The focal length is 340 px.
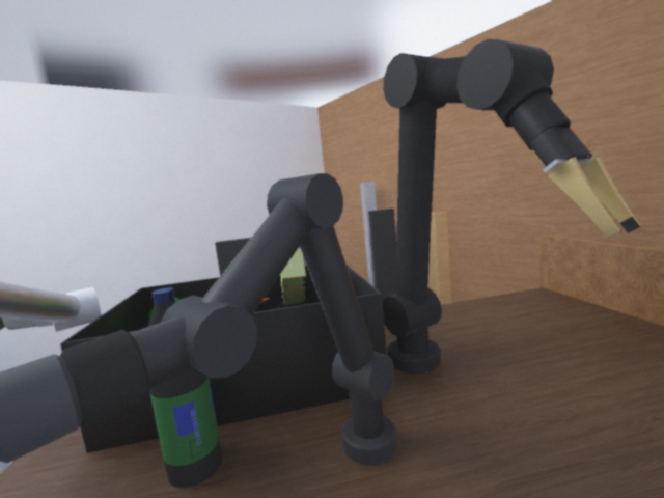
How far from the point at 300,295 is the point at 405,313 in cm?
30.1

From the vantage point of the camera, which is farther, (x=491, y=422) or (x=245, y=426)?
(x=245, y=426)

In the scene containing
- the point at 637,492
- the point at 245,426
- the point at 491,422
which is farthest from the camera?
the point at 245,426

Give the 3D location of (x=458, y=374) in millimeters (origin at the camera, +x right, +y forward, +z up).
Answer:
(287, 783, -285)

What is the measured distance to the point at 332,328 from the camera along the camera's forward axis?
51.6 centimetres

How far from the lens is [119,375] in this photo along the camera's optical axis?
273 mm

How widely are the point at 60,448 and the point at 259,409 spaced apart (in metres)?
0.387

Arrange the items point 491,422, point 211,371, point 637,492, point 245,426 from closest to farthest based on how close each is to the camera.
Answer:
point 211,371
point 637,492
point 491,422
point 245,426

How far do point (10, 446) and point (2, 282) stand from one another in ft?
1.746

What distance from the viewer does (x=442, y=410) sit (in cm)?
66.4

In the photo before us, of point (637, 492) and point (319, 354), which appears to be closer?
point (637, 492)

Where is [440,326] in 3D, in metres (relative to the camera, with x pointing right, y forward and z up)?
(0.332, 1.052, -0.236)

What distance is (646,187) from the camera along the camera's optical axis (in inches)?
86.17

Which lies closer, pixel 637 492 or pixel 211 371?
pixel 211 371

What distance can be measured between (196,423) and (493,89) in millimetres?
691

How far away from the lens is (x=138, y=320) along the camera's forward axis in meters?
0.942

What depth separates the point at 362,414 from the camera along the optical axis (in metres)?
0.553

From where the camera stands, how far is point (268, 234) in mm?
398

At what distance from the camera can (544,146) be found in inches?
19.20

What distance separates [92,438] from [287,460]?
1.248 ft

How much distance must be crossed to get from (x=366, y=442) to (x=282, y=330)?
0.251 meters

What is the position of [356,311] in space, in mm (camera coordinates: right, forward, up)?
(36, 507, -93)

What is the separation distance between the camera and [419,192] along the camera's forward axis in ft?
2.379
